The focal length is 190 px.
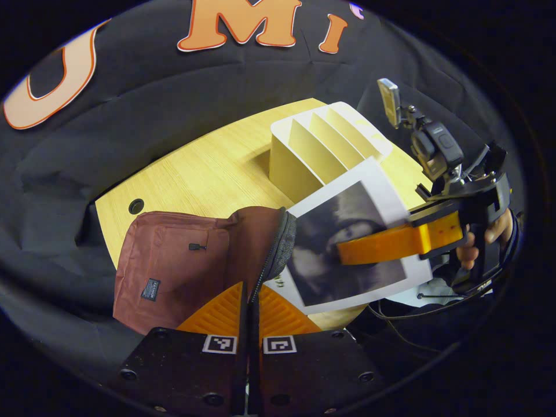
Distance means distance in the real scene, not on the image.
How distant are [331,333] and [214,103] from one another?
647mm

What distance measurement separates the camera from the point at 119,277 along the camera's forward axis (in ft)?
0.77

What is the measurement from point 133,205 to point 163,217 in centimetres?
22.3

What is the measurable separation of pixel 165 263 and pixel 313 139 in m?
0.45

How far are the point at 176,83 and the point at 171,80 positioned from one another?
0.077 ft

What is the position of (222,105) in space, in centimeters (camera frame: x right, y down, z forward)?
(-16.8, -39.5, 50.9)

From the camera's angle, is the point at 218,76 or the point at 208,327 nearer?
the point at 208,327

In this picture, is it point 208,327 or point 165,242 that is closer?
point 208,327

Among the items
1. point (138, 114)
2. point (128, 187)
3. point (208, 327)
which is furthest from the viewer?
point (128, 187)

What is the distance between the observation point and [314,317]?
0.37m

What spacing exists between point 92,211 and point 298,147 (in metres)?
0.69

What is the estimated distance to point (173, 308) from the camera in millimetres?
251

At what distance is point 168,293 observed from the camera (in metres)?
0.26

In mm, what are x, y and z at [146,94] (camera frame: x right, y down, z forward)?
(-295, -323, 280)

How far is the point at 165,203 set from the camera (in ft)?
1.50

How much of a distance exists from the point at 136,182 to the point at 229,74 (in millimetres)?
495

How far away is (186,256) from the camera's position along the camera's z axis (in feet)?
1.02

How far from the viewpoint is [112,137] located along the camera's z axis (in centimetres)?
30.0

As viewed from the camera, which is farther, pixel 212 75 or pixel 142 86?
pixel 212 75

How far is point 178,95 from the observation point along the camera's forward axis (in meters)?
0.35

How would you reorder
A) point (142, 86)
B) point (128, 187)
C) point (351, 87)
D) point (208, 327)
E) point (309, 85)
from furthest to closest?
1. point (351, 87)
2. point (309, 85)
3. point (128, 187)
4. point (142, 86)
5. point (208, 327)

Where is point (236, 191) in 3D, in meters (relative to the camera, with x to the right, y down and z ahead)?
(-0.117, -0.053, 0.509)

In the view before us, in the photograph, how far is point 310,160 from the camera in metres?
0.49
